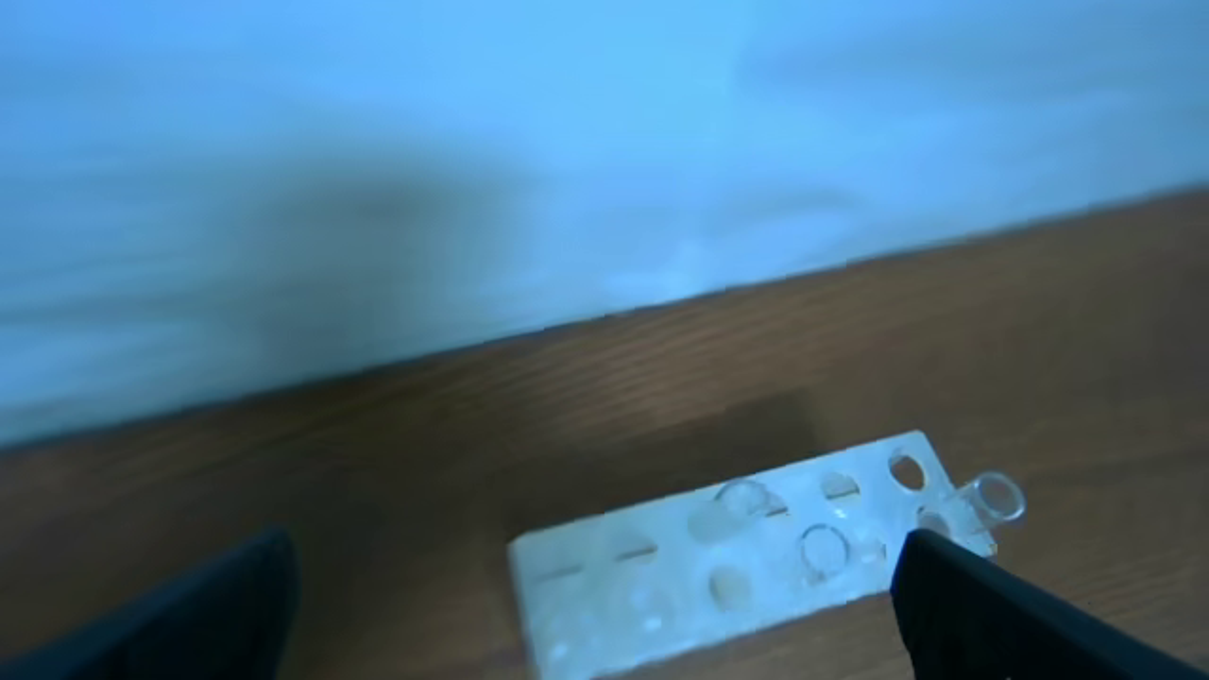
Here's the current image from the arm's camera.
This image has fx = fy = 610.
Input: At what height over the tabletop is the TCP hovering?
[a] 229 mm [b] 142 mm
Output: [a] 229 mm
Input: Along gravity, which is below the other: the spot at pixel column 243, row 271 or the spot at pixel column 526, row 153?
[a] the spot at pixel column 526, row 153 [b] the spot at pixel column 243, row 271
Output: [b] the spot at pixel column 243, row 271
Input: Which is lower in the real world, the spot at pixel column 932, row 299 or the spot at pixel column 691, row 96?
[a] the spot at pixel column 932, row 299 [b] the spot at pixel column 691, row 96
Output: [a] the spot at pixel column 932, row 299
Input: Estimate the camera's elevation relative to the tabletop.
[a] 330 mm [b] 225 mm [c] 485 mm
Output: [a] 330 mm
